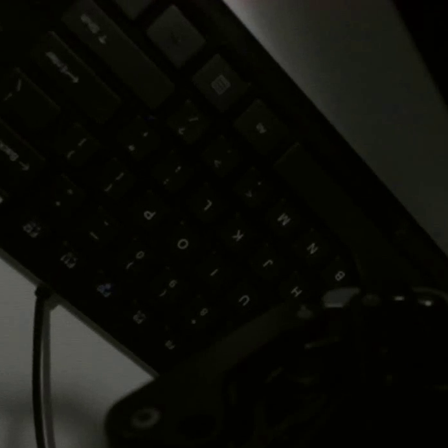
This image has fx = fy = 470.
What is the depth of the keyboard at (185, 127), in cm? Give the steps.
Actual size: about 13.4 cm
Opposite edges: (56, 290), (255, 39)
Apparent size = sqrt((255 - 56)^2 + (290 - 39)^2) = 320 px
Distance = focal length * actual size / apparent size = 470 * 13.4 / 320 = 19.7 cm
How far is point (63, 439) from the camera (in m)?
0.246
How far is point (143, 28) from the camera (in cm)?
18.4
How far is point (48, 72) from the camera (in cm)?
18.1
